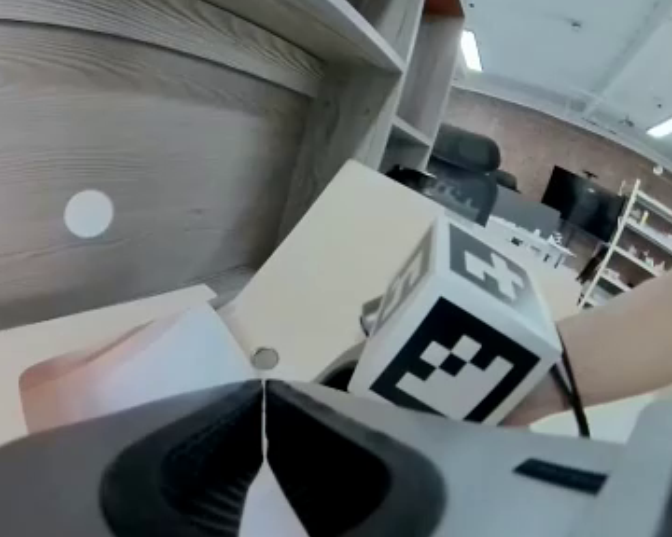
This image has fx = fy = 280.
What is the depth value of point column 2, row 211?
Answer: around 12.5 centimetres
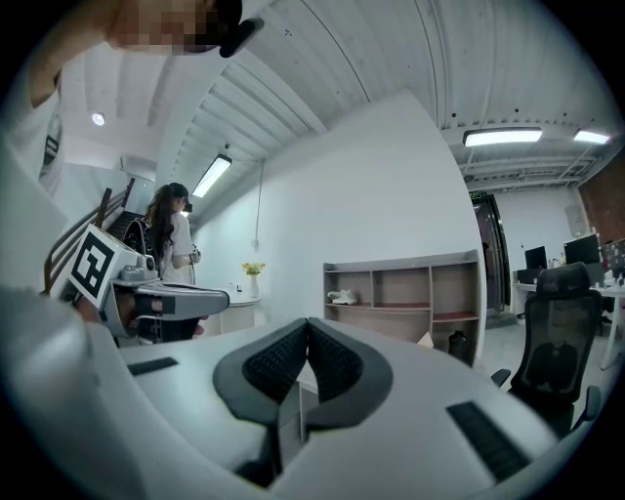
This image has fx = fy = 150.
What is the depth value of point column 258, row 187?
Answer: around 190.2 centimetres
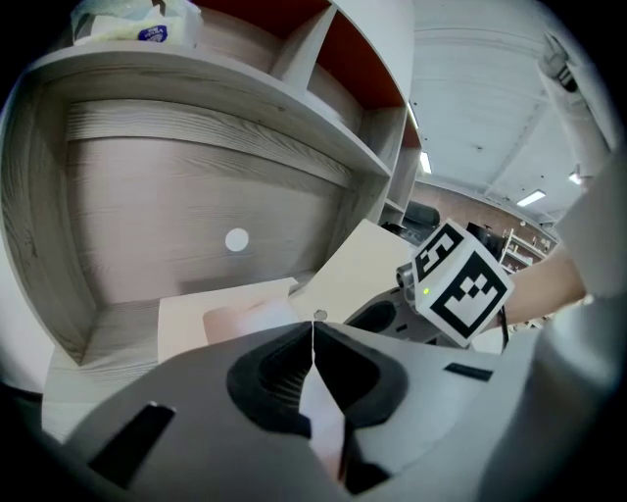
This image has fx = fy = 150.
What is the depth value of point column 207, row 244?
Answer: around 24.0 centimetres
